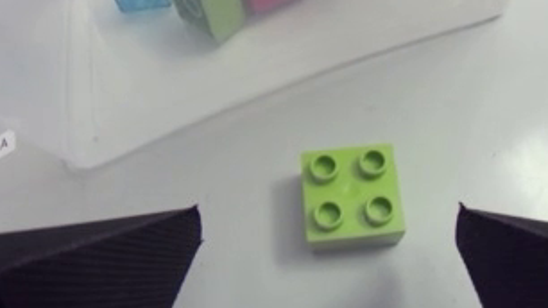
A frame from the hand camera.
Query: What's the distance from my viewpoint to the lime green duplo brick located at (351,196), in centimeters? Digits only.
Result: 12.9
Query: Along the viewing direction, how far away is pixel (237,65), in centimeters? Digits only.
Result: 17.2
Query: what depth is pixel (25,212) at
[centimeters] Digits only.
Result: 16.9
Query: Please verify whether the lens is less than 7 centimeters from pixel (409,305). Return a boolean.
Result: False
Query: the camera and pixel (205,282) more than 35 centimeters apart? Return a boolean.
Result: False
